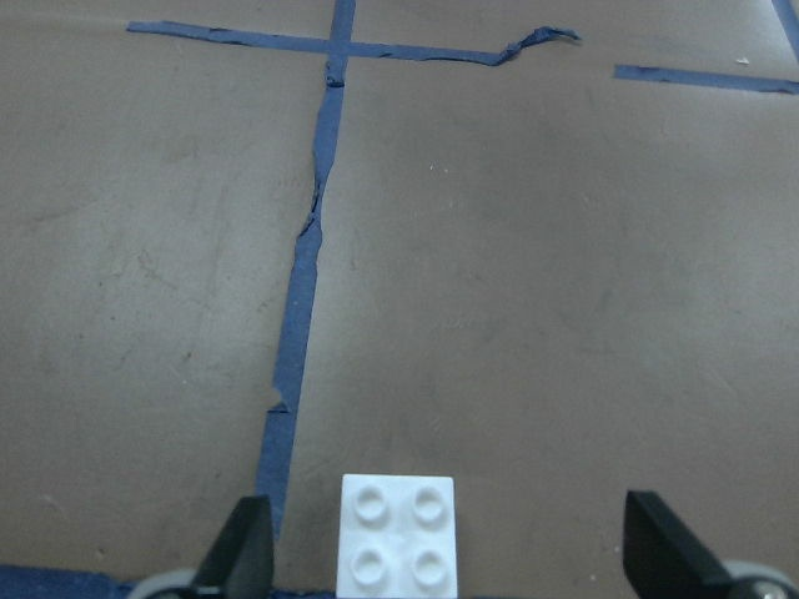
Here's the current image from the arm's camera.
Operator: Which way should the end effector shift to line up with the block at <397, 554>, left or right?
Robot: Left.
